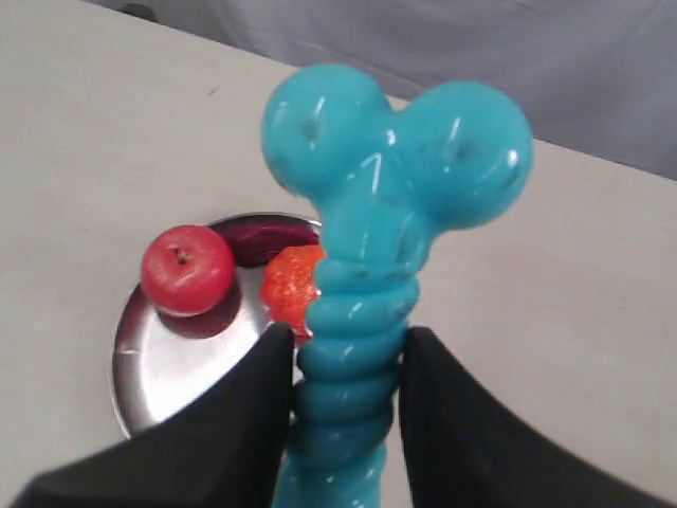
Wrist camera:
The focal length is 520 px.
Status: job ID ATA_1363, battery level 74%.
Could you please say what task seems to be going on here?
The gripper seems to be picking up or moving a bone-shaped object near a dish.

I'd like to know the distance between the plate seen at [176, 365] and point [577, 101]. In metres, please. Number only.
0.927

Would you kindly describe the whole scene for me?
A turquoise bone-shaped object is between two black gripper fingers, above a pale surface. Behind it is a shiny metal dish holding a red apple-like item and other reddish items. A grey area is visible at the top of the view.

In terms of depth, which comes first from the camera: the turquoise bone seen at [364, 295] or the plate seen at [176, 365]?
turquoise bone

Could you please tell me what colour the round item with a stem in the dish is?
The round item with a stem is red.

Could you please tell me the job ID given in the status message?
The job ID is ATA_1363.

